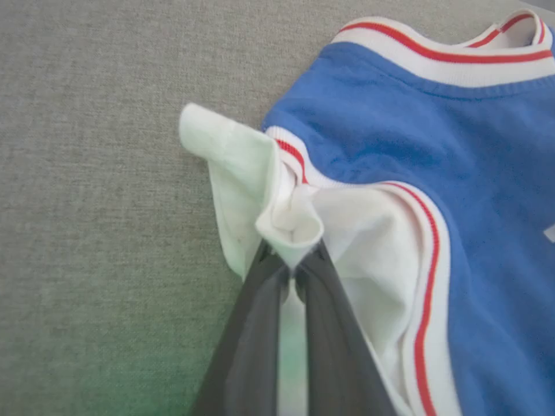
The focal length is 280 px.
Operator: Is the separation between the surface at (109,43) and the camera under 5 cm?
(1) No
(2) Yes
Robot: 1
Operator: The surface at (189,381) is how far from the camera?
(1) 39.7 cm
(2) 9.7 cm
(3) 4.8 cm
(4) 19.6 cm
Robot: 2
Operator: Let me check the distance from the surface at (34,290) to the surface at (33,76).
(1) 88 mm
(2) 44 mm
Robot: 1
